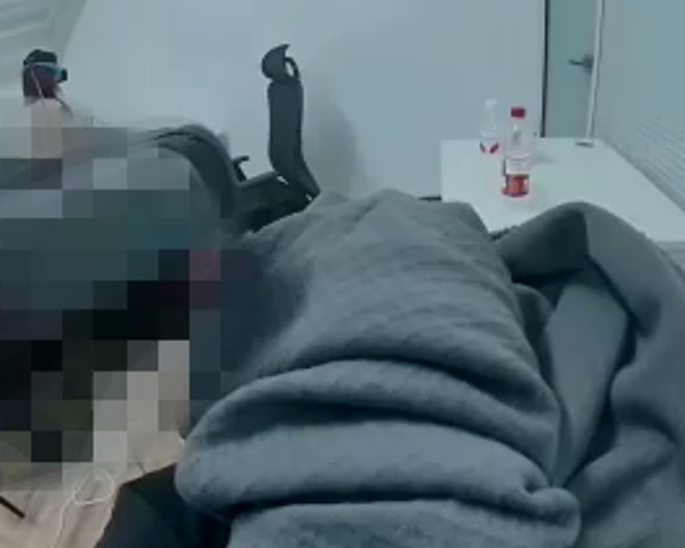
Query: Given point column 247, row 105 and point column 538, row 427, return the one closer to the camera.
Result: point column 538, row 427
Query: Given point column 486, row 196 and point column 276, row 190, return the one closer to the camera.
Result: point column 486, row 196
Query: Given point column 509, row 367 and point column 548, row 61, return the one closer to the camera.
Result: point column 509, row 367
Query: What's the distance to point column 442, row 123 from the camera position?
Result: 2.39 meters
